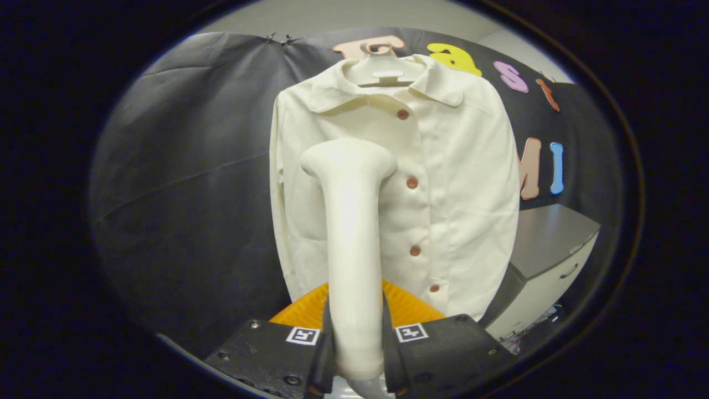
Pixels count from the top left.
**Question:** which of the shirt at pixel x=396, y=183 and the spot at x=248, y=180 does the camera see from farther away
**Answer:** The spot at x=248, y=180.

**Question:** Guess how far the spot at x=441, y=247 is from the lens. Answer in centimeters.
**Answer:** Roughly 23.1 cm.

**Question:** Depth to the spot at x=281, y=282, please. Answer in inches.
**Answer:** Roughly 15.9 in.

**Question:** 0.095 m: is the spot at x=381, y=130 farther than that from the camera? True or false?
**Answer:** True.

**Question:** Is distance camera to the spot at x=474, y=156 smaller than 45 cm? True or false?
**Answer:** True.

